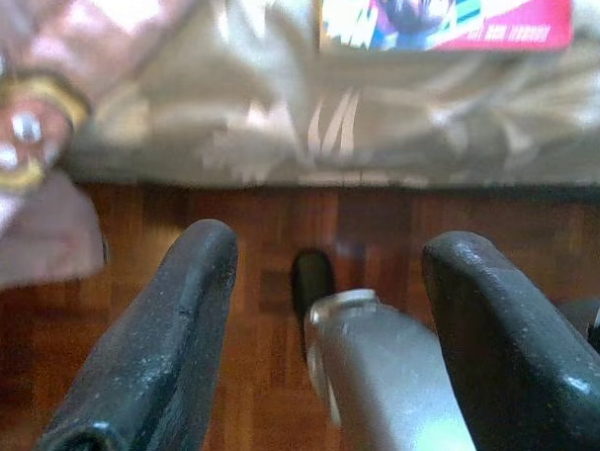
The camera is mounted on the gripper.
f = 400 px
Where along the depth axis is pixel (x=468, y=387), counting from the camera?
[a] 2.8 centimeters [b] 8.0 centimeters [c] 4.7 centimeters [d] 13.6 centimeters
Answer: [b]
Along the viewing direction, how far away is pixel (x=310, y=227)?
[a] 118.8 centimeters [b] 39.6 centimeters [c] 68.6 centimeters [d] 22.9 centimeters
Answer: [c]
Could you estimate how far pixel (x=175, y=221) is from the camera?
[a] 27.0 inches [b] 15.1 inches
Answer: [a]
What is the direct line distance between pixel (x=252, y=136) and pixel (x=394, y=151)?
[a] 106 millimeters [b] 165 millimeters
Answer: [a]
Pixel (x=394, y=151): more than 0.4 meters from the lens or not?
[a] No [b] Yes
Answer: [a]
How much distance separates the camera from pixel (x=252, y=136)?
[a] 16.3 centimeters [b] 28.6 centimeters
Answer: [b]
